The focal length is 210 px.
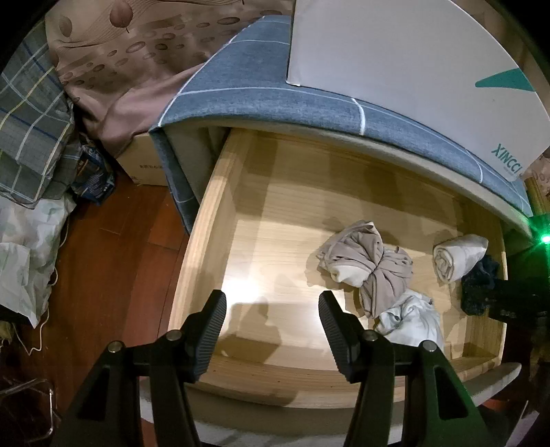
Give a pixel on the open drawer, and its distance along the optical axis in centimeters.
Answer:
[193, 261], 14.5 centimeters

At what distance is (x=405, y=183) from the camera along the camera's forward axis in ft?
0.882

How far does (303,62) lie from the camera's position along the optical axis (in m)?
0.103

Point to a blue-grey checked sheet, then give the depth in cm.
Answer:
(261, 89), 11.2 cm

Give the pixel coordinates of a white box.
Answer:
[406,55]

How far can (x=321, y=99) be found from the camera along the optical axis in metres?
0.108

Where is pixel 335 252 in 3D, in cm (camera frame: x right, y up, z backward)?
(5.9, -1.5, -18.9)

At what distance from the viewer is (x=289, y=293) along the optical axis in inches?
8.33

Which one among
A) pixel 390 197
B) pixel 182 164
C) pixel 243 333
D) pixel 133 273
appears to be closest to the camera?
pixel 182 164

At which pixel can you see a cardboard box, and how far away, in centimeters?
(144, 162), 48.1 centimeters

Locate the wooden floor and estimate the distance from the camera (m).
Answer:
[113, 248], 0.529 m

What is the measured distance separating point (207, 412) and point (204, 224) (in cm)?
13.4

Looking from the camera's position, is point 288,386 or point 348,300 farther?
point 348,300

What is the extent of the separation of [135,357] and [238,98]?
0.470ft

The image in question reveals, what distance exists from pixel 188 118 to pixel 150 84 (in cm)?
50.1

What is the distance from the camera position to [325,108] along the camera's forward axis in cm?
10.4

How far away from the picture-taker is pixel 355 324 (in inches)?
3.20

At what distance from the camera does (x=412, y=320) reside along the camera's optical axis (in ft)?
0.551

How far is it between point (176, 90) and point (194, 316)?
1.724ft

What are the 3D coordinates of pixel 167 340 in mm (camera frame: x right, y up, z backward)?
(-41, -41, -69)

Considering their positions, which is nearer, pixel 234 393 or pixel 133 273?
pixel 234 393

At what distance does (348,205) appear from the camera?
0.819ft
